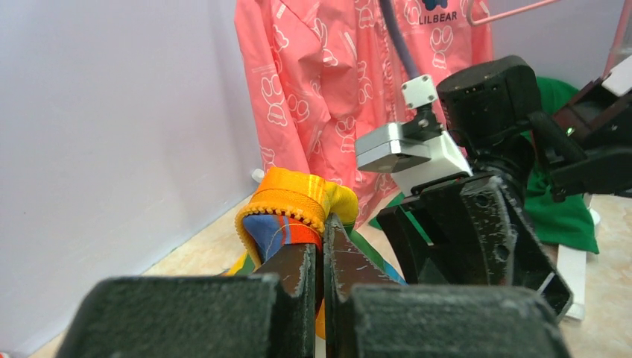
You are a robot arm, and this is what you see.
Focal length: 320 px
[request] What's the camera's distance to the pink garment at <320, 81> in inches? Roughly is fine.
[reply] 18
[request] depth of the bench at <201, 257>
Answer in inches. Roughly is fine.
[reply] 24
[request] Which sits in front relative to the camera, the jacket at <294, 209> or the spot at <1, 140>?
[reply] jacket at <294, 209>
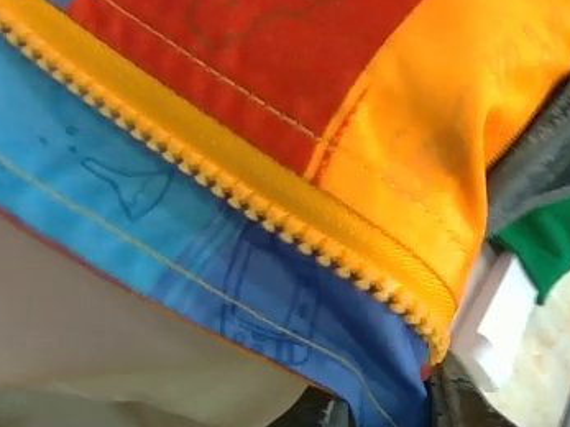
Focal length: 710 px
[request] What's the camera's distance to the zipper at <178, 155> in inches? Roughly is fine.
[reply] 5
[request] depth of the spot at <20, 55>
Answer in inches. Roughly is fine.
[reply] 5
[request] Which sits in front relative to the camera, the spot at <490, 291> or the spot at <186, 78>?
[reply] spot at <186, 78>
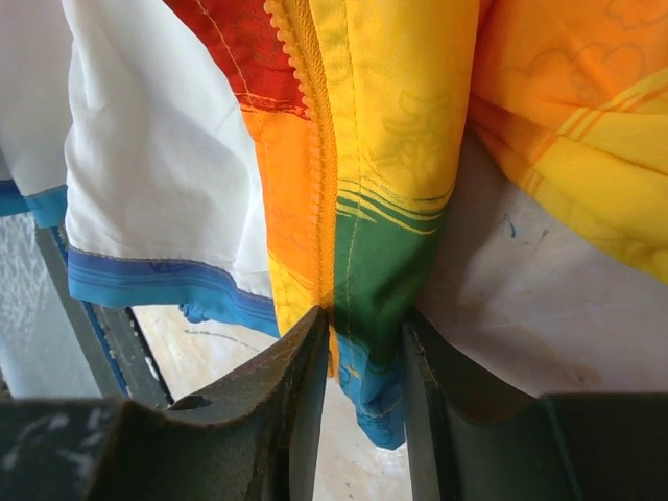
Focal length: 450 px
[request] What's the camera's distance to the spot at <194, 384> in inches? Roughly is fine.
[reply] 11
[request] depth of the zipper tape at <321, 188>
Answer in inches. Roughly is fine.
[reply] 5
[request] Which sits in front relative to the camera, the spot at <30, 112> or the spot at <112, 137>?
[reply] spot at <112, 137>
